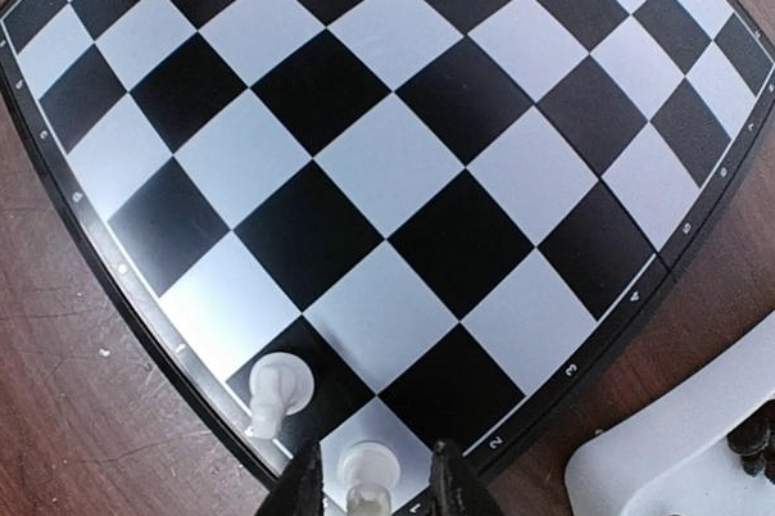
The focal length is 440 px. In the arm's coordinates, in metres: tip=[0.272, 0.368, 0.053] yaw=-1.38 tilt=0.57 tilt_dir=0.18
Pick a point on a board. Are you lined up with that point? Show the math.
Board: pixel (417, 157)
Going straight down, the gripper lands at: (377, 431)
Gap right in the image ≈ 0.013 m
Gap up in the image ≈ 0.079 m
Image right, in the arm's axes = (cos(yaw), sin(yaw)) = (cos(-1.38), sin(-1.38)) = (0.190, -0.982)
Image up, in the arm's axes = (-sin(yaw), cos(yaw)) = (0.982, 0.190)
Move = gap right × image right + gap up × image up = 0.013 × (0.190, -0.982) + 0.079 × (0.982, 0.190) = (0.080, 0.002) m
Goal = tip + move = (0.272, 0.368) + (0.080, 0.002) = (0.352, 0.370) m
Distance to move = √(0.080² + 0.002²) = 0.080 m
Lined up (within 0.02 m)? 0.080 ≥ 0.02, so no
